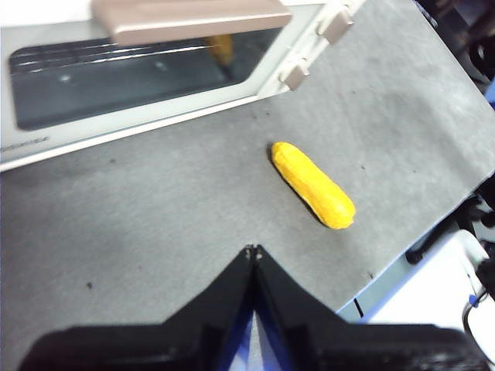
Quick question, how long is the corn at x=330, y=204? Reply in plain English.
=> Estimated 0.133 metres.
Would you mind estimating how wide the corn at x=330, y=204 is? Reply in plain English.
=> I'd put it at 0.040 metres.
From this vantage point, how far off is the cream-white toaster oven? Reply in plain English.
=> 0.339 metres.
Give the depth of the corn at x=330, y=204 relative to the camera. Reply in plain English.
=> 0.415 metres, roughly.
